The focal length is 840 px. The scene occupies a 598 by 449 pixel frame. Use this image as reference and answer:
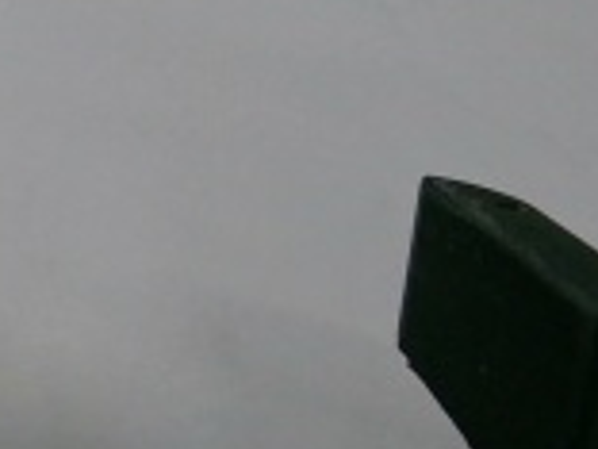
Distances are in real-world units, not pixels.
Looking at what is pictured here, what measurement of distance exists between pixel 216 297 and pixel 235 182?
31mm

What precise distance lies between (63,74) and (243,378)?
0.280 ft

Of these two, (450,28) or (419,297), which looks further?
(450,28)

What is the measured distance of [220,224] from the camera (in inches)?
6.49

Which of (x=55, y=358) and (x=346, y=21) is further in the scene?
(x=346, y=21)

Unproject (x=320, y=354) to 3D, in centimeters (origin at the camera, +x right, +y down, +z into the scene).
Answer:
(0.3, 2.2, 15.0)

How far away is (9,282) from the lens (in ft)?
0.47

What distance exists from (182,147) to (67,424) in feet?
0.23

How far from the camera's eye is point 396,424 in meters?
0.14

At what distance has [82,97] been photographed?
0.18 m

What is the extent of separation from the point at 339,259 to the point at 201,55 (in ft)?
0.22

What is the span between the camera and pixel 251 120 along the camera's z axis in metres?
0.19

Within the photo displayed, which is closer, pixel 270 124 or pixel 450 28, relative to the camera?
pixel 270 124

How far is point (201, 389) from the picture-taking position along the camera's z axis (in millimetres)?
138

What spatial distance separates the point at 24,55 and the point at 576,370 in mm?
147

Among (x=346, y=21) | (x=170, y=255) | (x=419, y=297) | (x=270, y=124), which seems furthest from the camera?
(x=346, y=21)

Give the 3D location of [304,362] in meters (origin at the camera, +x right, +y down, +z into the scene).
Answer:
(0.000, 0.024, 0.148)

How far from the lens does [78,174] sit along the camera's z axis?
16.4 cm

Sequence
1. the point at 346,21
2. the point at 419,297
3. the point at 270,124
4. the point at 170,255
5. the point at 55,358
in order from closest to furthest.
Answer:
1. the point at 419,297
2. the point at 55,358
3. the point at 170,255
4. the point at 270,124
5. the point at 346,21

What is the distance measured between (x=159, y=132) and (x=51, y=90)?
0.03m

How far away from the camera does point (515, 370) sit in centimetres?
8.8

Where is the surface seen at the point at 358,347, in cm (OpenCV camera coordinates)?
(0.9, 2.1, 15.3)

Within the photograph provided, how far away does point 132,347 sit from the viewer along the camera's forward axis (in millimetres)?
140
